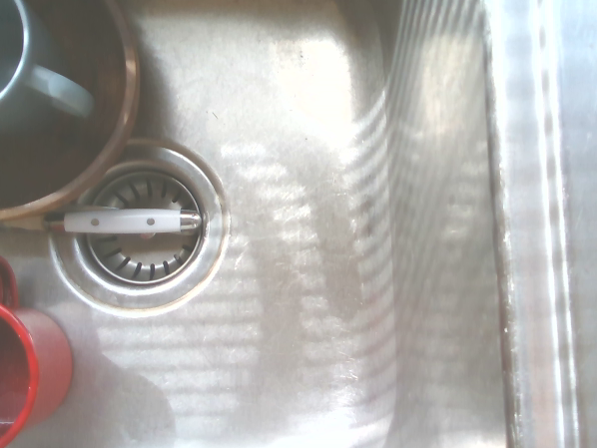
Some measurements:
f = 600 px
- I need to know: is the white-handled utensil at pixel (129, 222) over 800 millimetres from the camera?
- No.
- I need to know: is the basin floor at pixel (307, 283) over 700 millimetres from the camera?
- No.
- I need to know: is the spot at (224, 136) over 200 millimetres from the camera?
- Yes.
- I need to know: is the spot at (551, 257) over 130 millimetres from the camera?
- Yes.
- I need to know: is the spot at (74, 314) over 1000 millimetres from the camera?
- No.
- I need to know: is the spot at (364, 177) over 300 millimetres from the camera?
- Yes.
